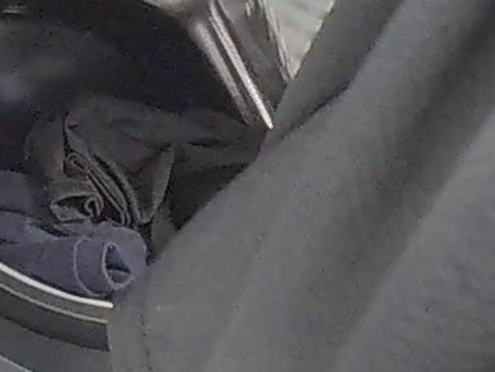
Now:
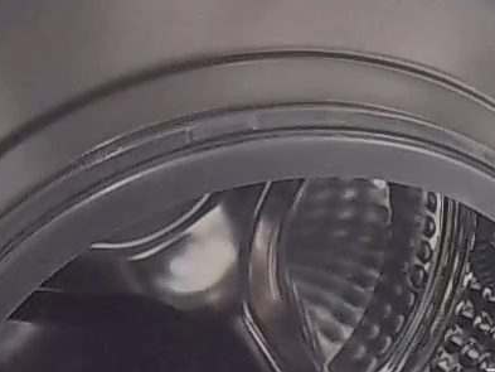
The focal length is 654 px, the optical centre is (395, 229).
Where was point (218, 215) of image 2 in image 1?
out of view
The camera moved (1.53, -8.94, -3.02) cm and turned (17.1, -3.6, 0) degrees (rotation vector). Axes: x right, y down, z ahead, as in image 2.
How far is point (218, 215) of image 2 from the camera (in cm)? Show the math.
Match in image 1: out of view, so can't triangulate
Estimated depth ~ 49.0 cm
